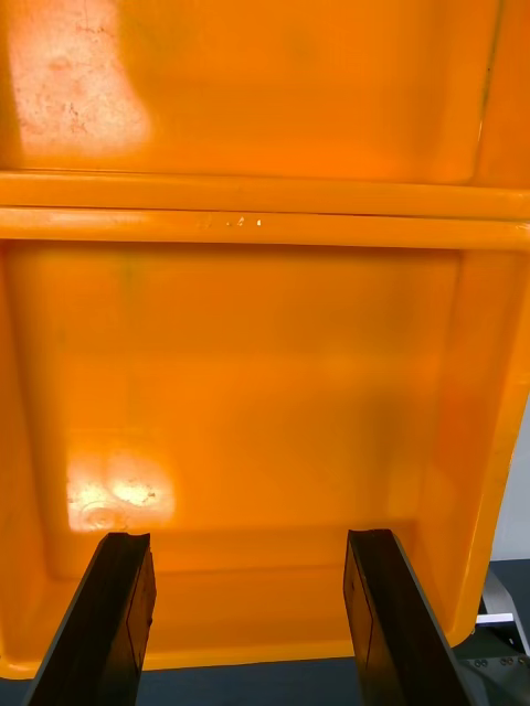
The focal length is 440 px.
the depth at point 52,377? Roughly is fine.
Roughly 0.29 metres.

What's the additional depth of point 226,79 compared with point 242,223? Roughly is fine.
Roughly 0.04 metres.

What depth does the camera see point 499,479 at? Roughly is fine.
Roughly 0.27 metres.

